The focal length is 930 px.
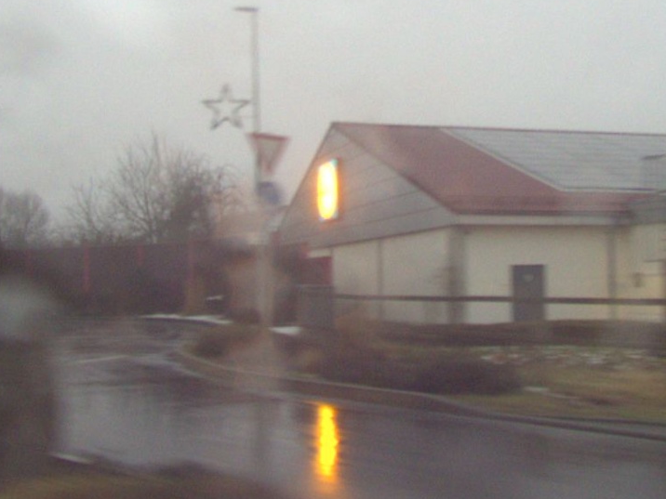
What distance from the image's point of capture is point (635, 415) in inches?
388

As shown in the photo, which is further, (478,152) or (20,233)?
(478,152)

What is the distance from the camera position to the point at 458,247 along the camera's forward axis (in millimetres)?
27765

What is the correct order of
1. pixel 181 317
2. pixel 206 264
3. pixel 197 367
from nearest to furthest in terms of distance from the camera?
pixel 197 367 → pixel 181 317 → pixel 206 264

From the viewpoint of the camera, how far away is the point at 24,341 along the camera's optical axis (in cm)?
573

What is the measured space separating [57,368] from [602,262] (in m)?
25.4

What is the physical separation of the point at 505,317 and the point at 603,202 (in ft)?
16.4

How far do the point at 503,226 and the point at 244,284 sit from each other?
8.07m

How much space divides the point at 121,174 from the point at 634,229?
47.1m

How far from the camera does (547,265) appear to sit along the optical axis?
28.6m

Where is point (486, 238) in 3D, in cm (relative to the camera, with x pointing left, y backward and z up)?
(-463, -2810, 32)

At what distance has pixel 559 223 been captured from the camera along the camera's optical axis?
28.3m

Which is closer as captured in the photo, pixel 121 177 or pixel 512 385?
pixel 512 385

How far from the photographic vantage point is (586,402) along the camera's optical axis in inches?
419

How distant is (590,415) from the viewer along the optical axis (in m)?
9.84

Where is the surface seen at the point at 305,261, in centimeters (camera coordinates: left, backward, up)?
(86, -2843, -37)

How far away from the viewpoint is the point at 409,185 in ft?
101

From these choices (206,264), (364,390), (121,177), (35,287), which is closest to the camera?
(35,287)

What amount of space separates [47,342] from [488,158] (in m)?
31.2

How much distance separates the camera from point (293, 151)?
15799 mm

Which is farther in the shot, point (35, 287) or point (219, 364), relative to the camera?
point (219, 364)

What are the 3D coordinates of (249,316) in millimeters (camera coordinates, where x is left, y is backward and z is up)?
(2177, -24062, -1700)

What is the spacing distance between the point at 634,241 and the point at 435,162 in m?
8.21
